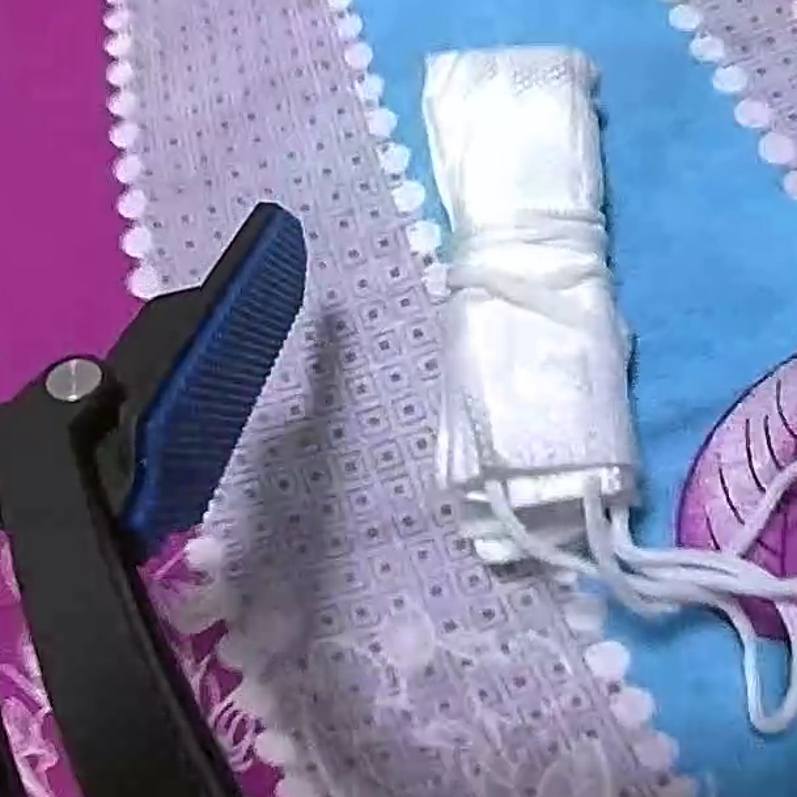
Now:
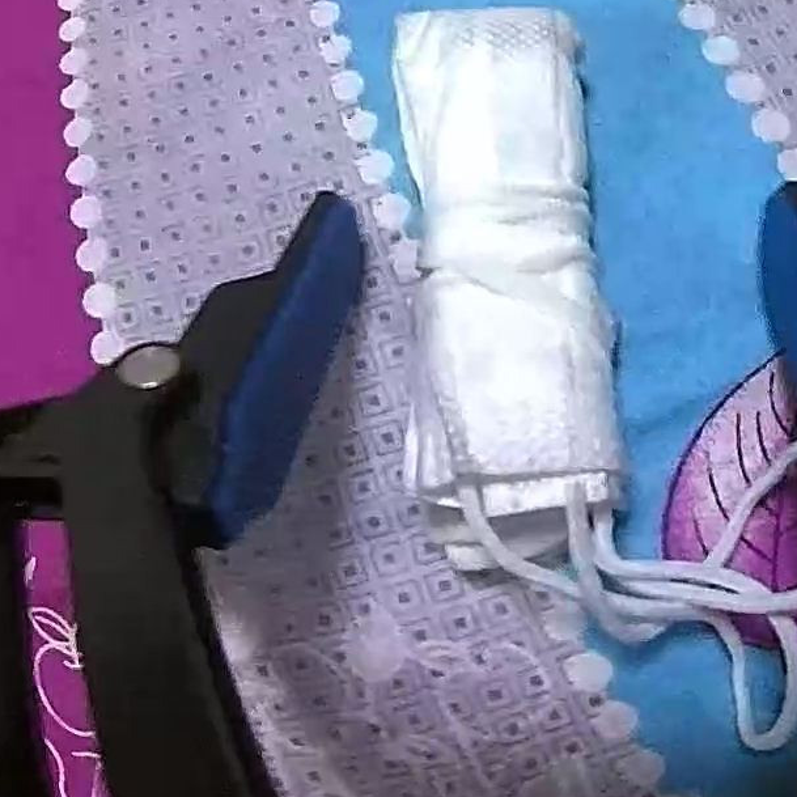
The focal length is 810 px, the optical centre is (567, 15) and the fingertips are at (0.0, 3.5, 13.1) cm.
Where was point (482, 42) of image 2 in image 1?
[504, 78]
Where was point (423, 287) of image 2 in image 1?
[452, 304]
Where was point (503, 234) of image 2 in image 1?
[526, 254]
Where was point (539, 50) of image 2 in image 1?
[557, 84]
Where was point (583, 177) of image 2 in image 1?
[599, 200]
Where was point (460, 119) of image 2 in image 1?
[484, 150]
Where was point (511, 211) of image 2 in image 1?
[533, 232]
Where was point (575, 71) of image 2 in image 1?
[591, 102]
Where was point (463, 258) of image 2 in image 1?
[490, 276]
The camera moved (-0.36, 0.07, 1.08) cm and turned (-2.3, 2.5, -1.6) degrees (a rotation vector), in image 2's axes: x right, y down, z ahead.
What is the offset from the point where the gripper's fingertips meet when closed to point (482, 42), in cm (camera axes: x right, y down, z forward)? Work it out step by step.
In image 1: (504, 78)
Lens distortion: too large to triangulate
Depth ≈ 13.5 cm
Right of the camera = (x - centre x) · depth / focal length = (482 - 567) · 13.5 / 810 = -1.4 cm
Down from the camera = (y - centre y) · depth / focal length = (42 - 15) · 13.5 / 810 = 0.5 cm
From the fingertips = (right, down, depth) - fingertips = (-1.4, 0.5, 13.5) - (0.0, 3.5, 13.1) = (-1.4, -3.0, 0.4) cm
If I closed now, would that point be between the fingertips? no
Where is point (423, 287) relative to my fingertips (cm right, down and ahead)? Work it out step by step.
In image 1: (452, 304)
Lens distortion: too large to triangulate
Depth ≈ 11.1 cm
Right of the camera ≈ -2.1 cm
Down from the camera ≈ 3.9 cm
From the fingertips = (right, down, depth) - fingertips = (-2.1, 3.9, 11.1) - (0.0, 3.5, 13.1) = (-2.1, 0.4, -2.0) cm
If I closed now, would that point be between the fingertips? maybe
